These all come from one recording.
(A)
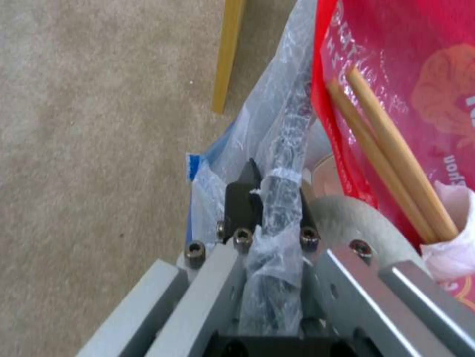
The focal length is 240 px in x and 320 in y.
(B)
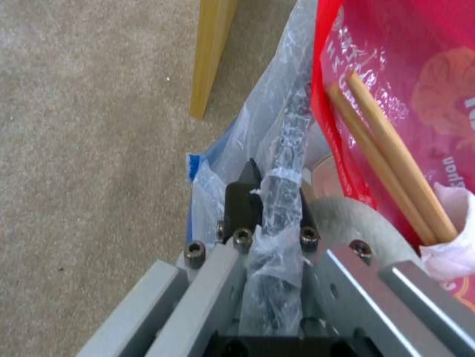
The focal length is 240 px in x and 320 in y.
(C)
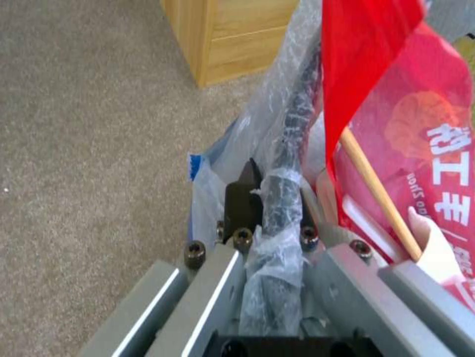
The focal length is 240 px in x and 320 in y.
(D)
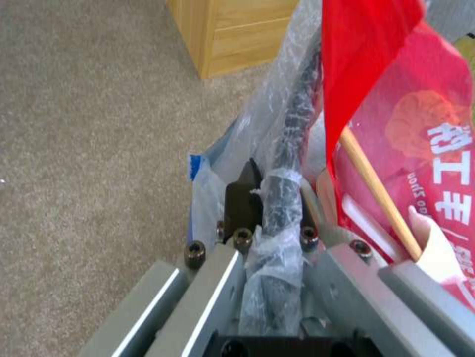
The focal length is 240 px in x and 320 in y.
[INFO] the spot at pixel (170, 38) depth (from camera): 55.0 centimeters.
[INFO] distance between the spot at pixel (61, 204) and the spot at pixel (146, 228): 12.6 centimeters.
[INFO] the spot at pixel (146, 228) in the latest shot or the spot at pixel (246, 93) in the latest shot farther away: The spot at pixel (246, 93) in the latest shot.
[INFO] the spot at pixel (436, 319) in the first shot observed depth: 6.8 centimeters.
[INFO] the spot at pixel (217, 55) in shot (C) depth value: 50.7 centimeters.
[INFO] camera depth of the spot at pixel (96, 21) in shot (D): 51.8 centimeters.
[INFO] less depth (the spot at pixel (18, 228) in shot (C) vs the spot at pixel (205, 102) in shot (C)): The spot at pixel (18, 228) in shot (C).
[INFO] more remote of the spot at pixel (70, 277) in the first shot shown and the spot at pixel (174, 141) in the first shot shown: The spot at pixel (174, 141) in the first shot shown.
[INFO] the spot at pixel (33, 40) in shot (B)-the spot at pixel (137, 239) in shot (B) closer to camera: The spot at pixel (137, 239) in shot (B).
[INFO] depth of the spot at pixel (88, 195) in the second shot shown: 35.6 centimeters.
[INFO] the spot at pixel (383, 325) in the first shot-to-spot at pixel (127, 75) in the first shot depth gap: 46.0 centimeters.
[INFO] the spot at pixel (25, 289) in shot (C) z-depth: 31.7 centimeters.
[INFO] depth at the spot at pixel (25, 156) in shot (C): 38.7 centimeters.
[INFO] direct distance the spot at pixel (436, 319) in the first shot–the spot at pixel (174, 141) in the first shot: 46.2 centimeters.
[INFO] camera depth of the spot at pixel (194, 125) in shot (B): 43.5 centimeters.
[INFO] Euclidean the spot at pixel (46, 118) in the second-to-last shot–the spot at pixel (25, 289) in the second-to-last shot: 22.4 centimeters.
